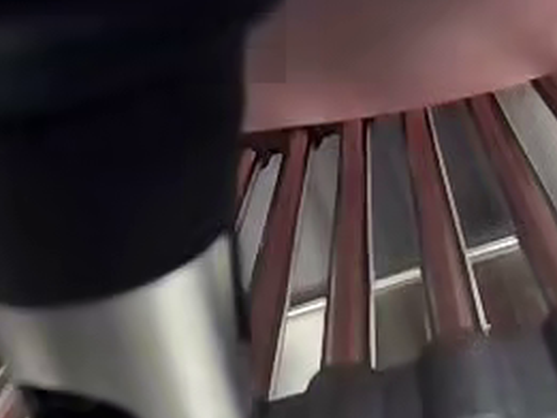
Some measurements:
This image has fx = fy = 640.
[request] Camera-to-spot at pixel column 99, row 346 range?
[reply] Depth: 5.9 centimetres.
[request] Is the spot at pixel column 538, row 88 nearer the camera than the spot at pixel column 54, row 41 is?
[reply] No
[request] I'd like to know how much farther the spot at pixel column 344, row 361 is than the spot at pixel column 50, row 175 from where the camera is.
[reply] The spot at pixel column 344, row 361 sits 3.9 centimetres further back.
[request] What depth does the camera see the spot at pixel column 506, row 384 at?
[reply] The spot at pixel column 506, row 384 sits about 7.8 centimetres away.
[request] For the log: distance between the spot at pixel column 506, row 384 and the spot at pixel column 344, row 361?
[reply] Estimated: 2.1 centimetres.
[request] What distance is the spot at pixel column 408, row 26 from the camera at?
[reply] The camera is 10.2 centimetres from the spot at pixel column 408, row 26.
